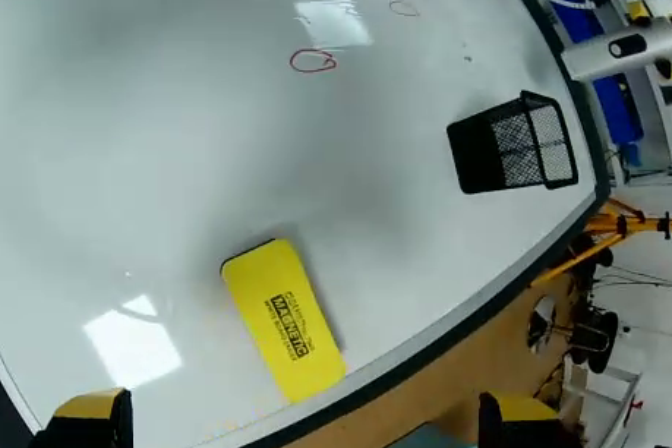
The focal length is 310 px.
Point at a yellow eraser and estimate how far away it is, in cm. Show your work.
Position in the image: (267, 281)
Opposite edges: (252, 336), (318, 305)
Span in the image = sqrt((318 - 252)^2 + (336 - 305)^2) = 73 px
Real span: about 4.7 cm
Depth = focal length * real span / span in the image = 310 * 4.7 / 73 = 20.0 cm
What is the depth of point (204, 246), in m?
0.203
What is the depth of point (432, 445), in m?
1.089
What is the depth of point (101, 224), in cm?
18.0
